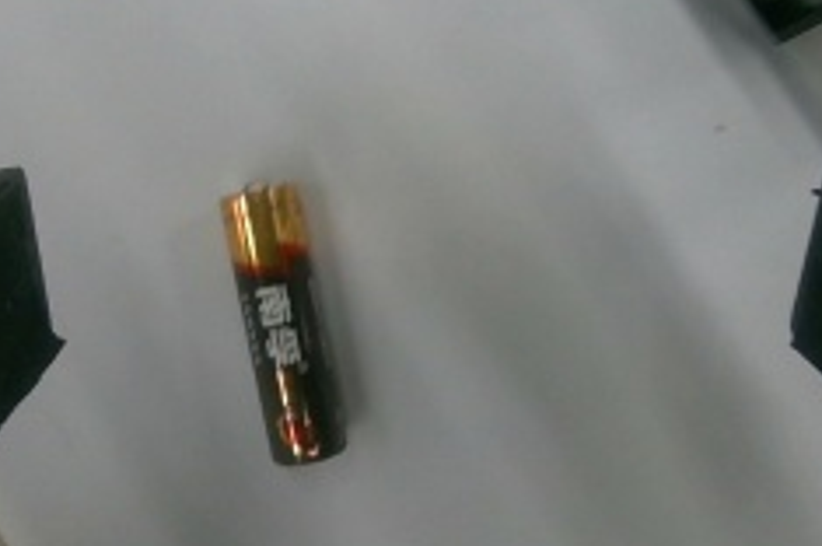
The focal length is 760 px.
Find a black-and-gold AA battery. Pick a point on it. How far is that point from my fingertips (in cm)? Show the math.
Where the fingertips would meet: at (422, 250), depth ≈ 11.2 cm
Black-and-gold AA battery: at (267, 239), depth ≈ 13.3 cm
Forward = object depth - fingertip depth = 13.3 - 11.2 = 2.1 cm
Right of the fingertips ≈ -2.5 cm
Down from the fingertips ≈ -0.1 cm
Total distance = sqrt(forward^2 + right^2 + down^2) = sqrt(2.1^2 + (-2.5)^2 + (-0.1)^2) = 3.3 cm
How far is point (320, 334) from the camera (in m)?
0.136
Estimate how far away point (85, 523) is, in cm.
15.3
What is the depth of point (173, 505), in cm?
15.0
